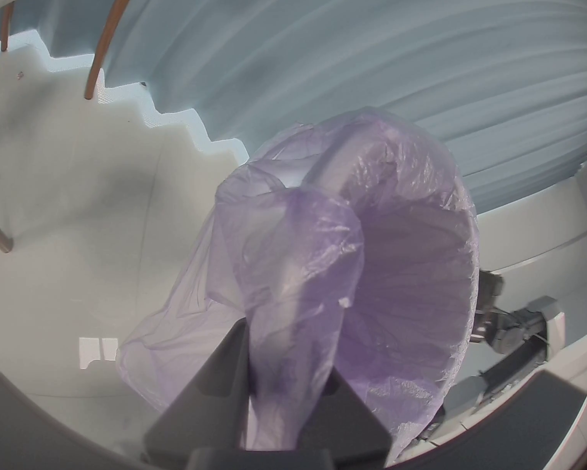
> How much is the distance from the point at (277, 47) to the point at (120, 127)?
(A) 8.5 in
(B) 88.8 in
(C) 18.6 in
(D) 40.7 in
C
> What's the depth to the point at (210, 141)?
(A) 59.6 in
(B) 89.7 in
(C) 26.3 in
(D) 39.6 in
C
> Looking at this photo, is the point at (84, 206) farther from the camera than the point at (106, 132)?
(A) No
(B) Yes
A
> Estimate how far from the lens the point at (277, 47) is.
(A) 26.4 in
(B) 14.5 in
B
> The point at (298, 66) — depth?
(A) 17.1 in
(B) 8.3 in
A
